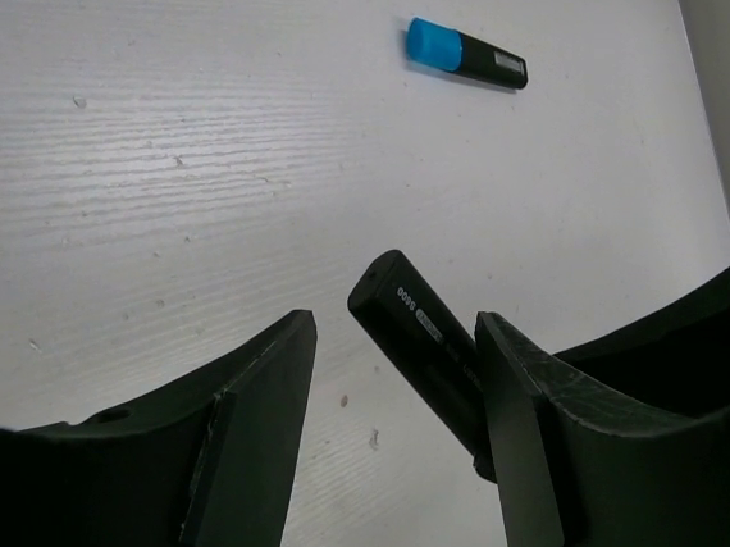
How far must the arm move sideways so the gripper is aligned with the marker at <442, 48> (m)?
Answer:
From here, 0.024 m to the right.
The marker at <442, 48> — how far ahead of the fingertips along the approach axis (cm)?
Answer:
21.2 cm forward.
